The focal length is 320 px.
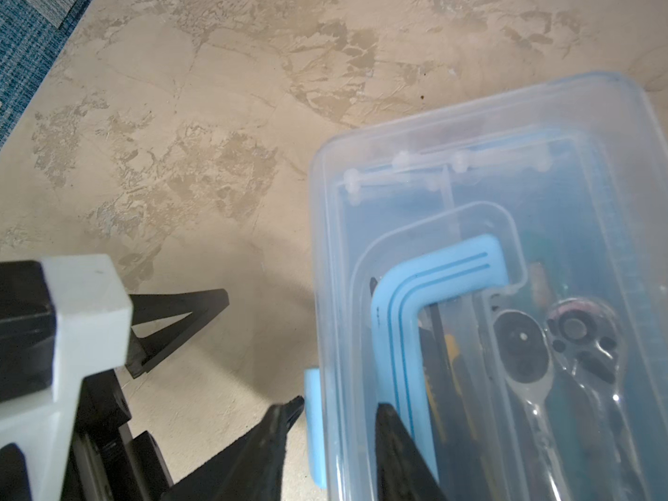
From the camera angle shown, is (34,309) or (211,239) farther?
(211,239)

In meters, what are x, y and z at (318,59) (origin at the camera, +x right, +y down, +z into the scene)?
(-0.016, -0.188, 0.330)

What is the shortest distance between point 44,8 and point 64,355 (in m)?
0.66

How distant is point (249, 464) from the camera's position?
0.07 meters

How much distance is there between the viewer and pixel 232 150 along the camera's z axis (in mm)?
329

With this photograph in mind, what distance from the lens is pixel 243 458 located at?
0.239 ft

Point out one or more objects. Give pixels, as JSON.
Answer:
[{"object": "blue handle", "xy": [435, 270]}]

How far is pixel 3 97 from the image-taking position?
475mm

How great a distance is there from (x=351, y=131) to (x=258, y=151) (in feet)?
0.32

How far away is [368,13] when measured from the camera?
0.33m

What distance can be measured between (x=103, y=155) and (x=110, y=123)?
4.1 centimetres

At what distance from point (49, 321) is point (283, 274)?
19.2cm

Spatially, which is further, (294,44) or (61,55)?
(61,55)

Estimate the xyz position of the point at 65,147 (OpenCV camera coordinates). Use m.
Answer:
(-0.345, -0.125, 0.403)

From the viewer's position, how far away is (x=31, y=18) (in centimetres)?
47.5

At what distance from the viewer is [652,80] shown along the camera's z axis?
0.24m

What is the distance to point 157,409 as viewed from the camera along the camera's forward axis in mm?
278

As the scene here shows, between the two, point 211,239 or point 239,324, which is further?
point 211,239
